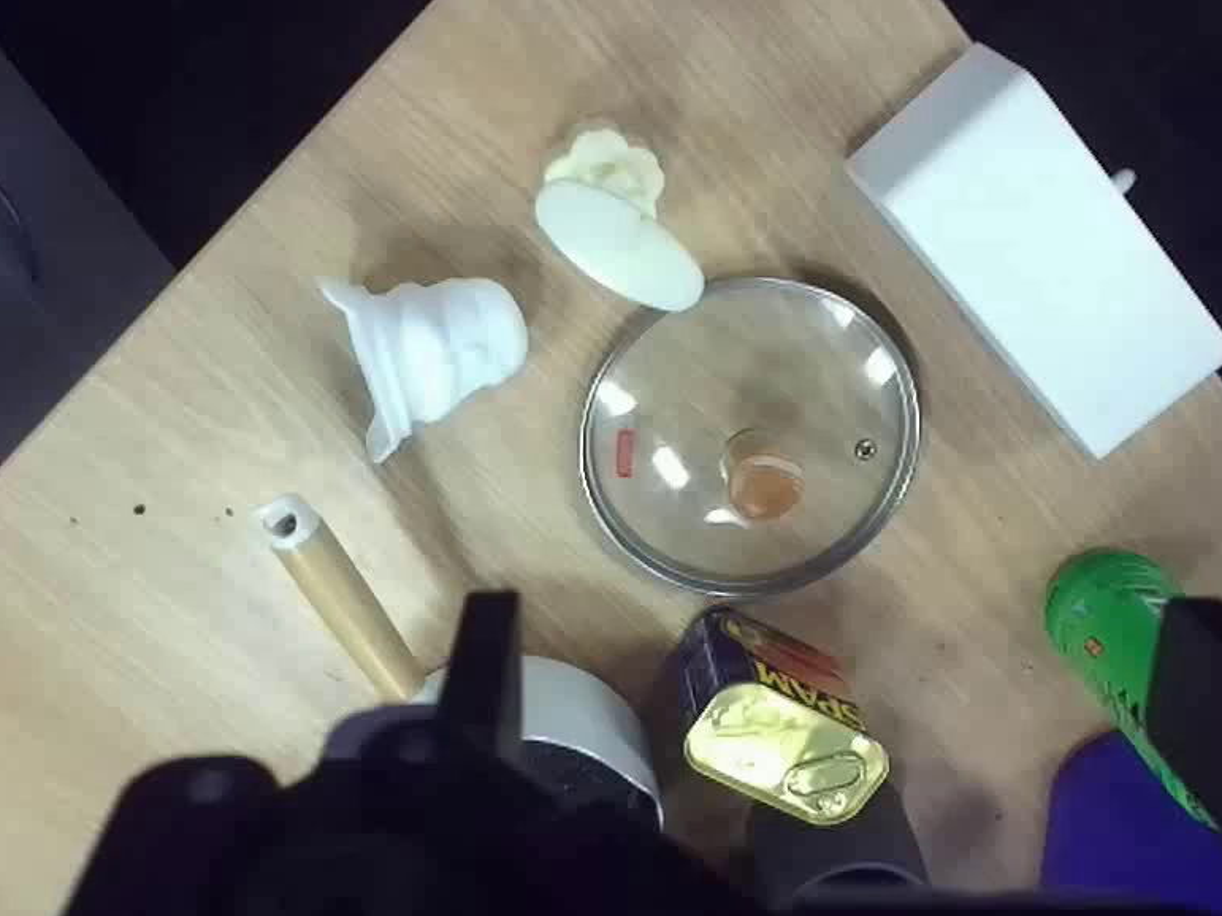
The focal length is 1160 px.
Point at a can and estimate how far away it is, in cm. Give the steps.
Location: (779, 742)
Opposite edges: (742, 794), (811, 647)
Size in pixels = √((811 - 742)² + (794 - 647)²) = 162 px
True size ≈ 8.5 cm
Depth = focal length · true size / size in pixels = 1160 · 8.5 / 162 = 60.9 cm
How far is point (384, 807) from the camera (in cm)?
10.8
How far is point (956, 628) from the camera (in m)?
0.63
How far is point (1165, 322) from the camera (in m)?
0.50
